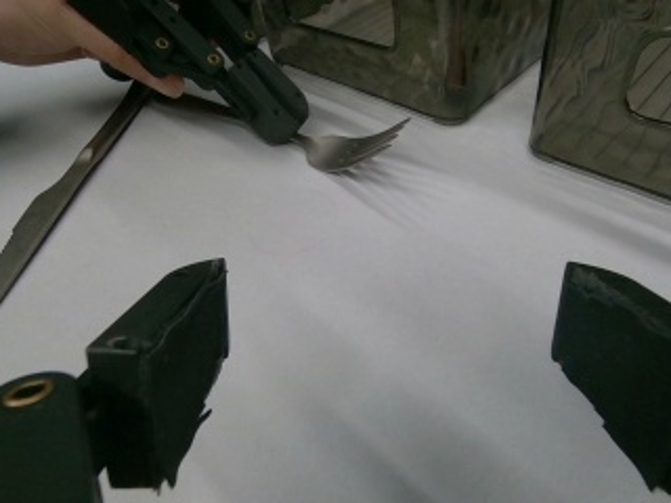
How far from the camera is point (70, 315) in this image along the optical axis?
183 millimetres

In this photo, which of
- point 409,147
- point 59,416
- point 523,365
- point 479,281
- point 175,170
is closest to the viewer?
point 59,416

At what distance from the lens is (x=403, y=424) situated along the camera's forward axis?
130 millimetres

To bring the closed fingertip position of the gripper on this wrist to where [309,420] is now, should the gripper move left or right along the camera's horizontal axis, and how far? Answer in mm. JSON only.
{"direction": "left", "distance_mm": 19}

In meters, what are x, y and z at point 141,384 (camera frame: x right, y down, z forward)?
(-0.026, 0.018, 0.063)

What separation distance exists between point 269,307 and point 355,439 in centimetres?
5.9

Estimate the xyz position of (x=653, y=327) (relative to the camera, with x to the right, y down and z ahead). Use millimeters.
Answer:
(49, 12, 68)

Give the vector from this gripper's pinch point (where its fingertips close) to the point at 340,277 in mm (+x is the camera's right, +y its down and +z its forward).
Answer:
(-9, 3, 58)

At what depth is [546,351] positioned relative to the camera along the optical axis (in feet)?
0.444

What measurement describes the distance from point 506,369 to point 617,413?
58 millimetres

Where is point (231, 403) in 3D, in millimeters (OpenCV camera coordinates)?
(-33, 48, 145)

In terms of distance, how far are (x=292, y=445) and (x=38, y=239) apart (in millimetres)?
161

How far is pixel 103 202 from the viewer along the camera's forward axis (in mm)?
229

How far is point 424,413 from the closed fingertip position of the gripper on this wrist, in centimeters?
4.6

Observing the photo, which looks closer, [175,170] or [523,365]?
[523,365]

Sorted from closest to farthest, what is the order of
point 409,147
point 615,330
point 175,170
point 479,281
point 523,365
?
1. point 615,330
2. point 523,365
3. point 479,281
4. point 409,147
5. point 175,170

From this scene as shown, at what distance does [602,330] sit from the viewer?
8.0cm

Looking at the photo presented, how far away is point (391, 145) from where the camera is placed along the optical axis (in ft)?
0.716

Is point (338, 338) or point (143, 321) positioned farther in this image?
point (338, 338)

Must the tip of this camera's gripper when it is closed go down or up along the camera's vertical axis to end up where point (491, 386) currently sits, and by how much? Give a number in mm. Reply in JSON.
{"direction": "down", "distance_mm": 33}

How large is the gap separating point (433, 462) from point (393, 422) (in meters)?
0.015

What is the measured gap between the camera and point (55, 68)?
35.8 cm

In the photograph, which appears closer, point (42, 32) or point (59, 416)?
point (59, 416)

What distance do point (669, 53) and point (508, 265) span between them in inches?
6.86

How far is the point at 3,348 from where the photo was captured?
177 mm

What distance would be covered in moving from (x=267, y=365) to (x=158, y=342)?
90 mm

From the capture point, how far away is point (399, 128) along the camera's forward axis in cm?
21.5
